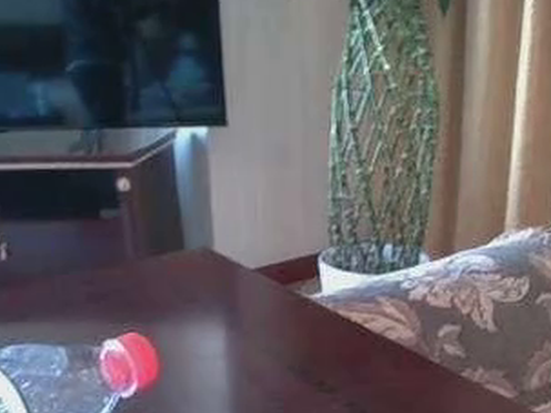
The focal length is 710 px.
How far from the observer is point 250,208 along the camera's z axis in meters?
2.755

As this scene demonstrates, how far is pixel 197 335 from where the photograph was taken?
0.497 meters

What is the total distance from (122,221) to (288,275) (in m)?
0.803

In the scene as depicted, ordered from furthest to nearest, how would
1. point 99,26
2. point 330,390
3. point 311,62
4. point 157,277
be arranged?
point 311,62, point 99,26, point 157,277, point 330,390

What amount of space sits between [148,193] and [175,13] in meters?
0.574

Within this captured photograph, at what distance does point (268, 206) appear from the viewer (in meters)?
2.795

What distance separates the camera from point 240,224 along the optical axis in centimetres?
274.0

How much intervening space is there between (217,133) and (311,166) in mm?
447

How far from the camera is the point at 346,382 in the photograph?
41.7 cm

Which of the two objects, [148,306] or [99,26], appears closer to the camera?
[148,306]

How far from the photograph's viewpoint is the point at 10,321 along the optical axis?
1.794ft

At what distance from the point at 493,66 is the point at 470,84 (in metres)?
0.109

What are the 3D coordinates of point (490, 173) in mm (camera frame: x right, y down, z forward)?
(758, -113, 2507)

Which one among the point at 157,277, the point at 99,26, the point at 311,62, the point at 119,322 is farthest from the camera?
the point at 311,62

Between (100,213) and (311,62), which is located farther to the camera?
(311,62)

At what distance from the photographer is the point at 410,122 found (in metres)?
1.934

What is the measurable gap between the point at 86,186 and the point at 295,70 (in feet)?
3.053

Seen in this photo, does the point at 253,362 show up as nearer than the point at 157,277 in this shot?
Yes

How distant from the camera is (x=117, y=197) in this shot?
7.534ft

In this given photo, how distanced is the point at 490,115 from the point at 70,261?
149.1 centimetres

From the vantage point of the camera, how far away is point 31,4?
2.241m

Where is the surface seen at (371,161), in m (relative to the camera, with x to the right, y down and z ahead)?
(0.266, -0.121, 1.972)

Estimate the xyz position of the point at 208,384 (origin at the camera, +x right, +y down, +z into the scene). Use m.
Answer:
(-0.041, 0.109, 0.426)
